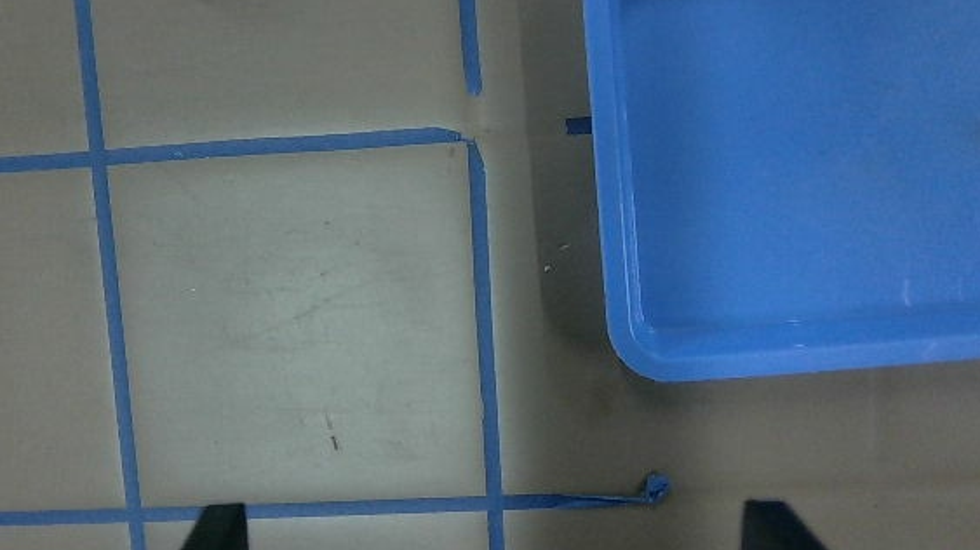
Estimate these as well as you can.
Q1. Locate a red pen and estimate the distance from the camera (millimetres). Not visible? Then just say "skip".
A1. skip

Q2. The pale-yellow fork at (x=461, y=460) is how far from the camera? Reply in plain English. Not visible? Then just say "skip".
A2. skip

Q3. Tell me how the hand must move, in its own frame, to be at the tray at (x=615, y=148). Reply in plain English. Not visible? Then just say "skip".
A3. The displacement from the fingertips to the tray at (x=615, y=148) in the end-effector frame is 88 mm right, 64 mm up and 313 mm forward.

